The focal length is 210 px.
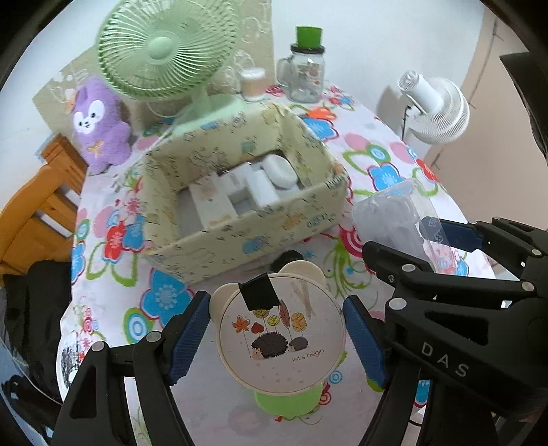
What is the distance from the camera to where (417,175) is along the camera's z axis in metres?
0.307

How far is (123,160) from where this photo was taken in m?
0.348

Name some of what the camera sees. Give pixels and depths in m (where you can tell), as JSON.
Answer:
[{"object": "small cup", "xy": [253, 82], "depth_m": 0.368}, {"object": "wooden chair", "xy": [38, 213]}, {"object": "green fan", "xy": [168, 51]}, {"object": "green lid", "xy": [309, 37]}, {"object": "open yellow patterned cardboard box", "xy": [268, 229], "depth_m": 0.188}, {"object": "white fan", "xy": [435, 106]}]

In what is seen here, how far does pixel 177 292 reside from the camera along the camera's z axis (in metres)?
0.235

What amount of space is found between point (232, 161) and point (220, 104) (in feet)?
0.688

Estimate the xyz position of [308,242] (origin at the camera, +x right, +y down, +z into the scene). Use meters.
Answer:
(0.040, 0.004, 0.259)

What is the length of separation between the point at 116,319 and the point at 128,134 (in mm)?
370

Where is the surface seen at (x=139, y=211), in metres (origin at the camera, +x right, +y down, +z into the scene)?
(-0.224, -0.046, 0.290)

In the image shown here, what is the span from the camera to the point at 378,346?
0.065m

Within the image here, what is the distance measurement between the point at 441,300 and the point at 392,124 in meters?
1.015

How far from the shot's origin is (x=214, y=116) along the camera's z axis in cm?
35.6

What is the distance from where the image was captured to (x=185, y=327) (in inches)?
3.14

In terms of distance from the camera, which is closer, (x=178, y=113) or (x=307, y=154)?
(x=307, y=154)

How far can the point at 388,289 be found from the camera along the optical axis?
0.751 ft

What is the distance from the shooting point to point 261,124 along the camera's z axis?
0.815 feet

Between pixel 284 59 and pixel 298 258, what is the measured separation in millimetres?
415

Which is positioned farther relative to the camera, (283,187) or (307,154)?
(283,187)

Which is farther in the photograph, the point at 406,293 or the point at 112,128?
the point at 112,128
